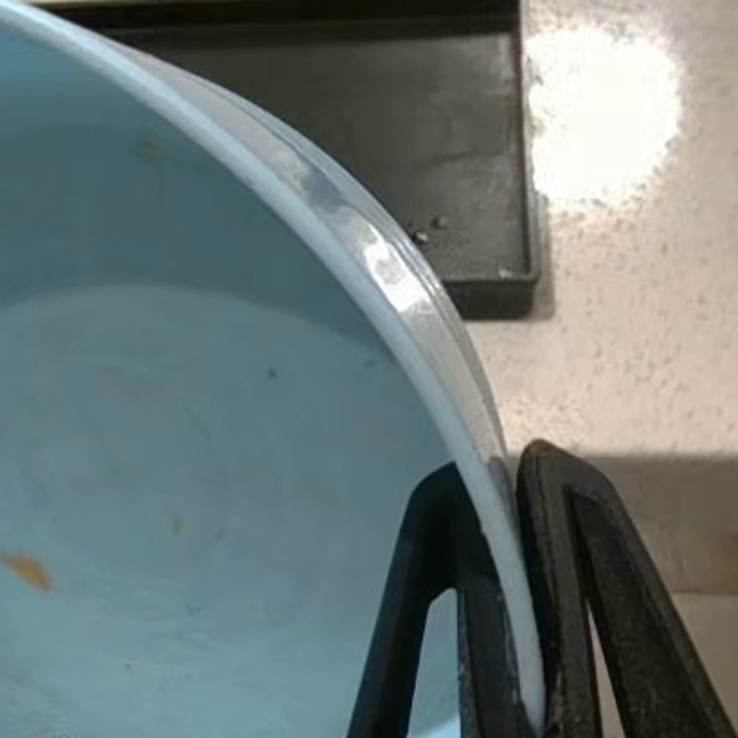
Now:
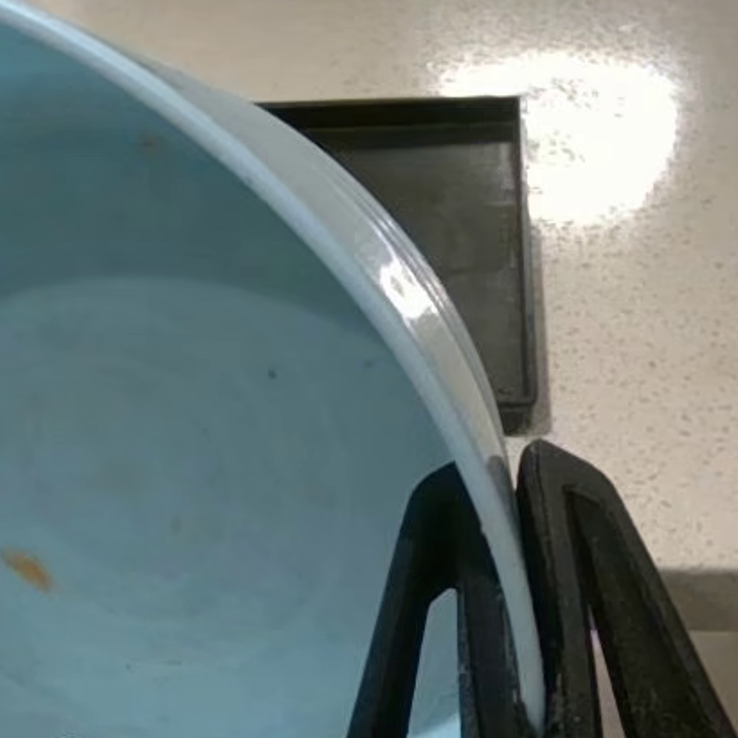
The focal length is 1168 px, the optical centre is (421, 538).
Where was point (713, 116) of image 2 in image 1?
[729, 9]
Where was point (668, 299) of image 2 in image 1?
[683, 185]
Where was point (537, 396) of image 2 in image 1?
[541, 279]
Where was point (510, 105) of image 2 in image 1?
out of view
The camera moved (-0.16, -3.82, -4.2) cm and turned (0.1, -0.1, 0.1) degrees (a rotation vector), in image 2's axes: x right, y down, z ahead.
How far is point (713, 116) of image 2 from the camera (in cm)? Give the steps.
In image 1: (729, 9)
Lens distortion: small
Without the rotation = (729, 9) rotated by (-0.1, 0.1, -0.1) degrees = (730, 11)
Disparity in y = 11 - 116 = -105 px
Pixels from centre = 11 - 538 = -527 px
Depth = (focal length * move down - pixels from centre * move ahead) / disparity = (1168 * (-3.82) - (-527) * (-4.2)) / (-105) = (-4461.76 - 2213.4) / (-105) = -6675.16 / (-105) = 63.6 cm
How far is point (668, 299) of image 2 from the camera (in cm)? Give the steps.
In image 1: (683, 185)
Lens distortion: small
Without the rotation = (683, 185) rotated by (-0.1, 0.1, -0.1) degrees = (684, 187)
Disparity in y = 187 - 299 = -112 px
Pixels from centre = 187 - 538 = -351 px
Depth = (focal length * move down - pixels from centre * move ahead) / disparity = (1168 * (-3.82) - (-351) * (-4.2)) / (-112) = (-4461.76 - 1474.2) / (-112) = -5935.96 / (-112) = 53.0 cm
